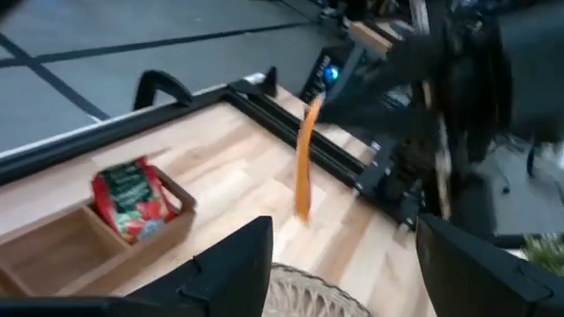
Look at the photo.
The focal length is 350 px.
- the wooden tray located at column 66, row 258 up/down from approach axis (gripper frame): down by 132 millimeters
- tool tip to the wooden tray along axis: 180 millimeters
- the wooden tray L/R of the gripper: left
